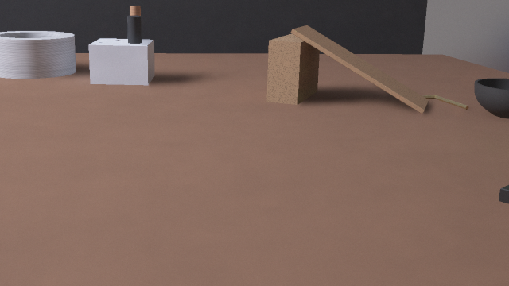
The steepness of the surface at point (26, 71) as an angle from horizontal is 90 deg.
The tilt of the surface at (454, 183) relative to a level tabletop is 0 deg.
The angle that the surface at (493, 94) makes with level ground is 85 deg.
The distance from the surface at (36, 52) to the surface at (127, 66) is 12 cm.
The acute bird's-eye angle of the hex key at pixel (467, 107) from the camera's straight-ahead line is 19 deg.
